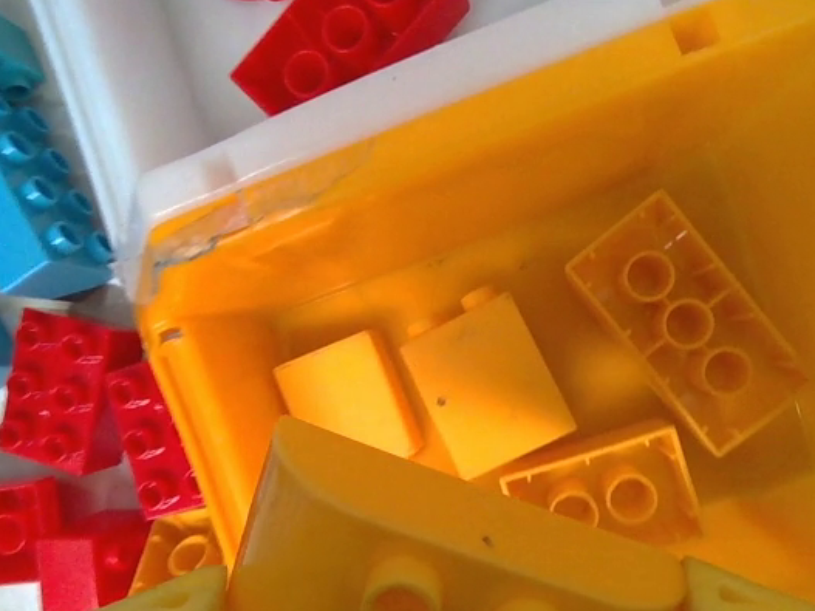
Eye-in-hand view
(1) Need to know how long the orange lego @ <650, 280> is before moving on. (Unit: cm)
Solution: About 6.4 cm
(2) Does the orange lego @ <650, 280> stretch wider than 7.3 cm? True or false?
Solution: False
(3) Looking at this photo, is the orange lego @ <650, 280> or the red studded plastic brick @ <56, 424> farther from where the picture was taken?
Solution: The red studded plastic brick
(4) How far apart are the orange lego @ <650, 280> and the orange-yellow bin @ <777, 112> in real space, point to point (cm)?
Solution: About 4.7 cm
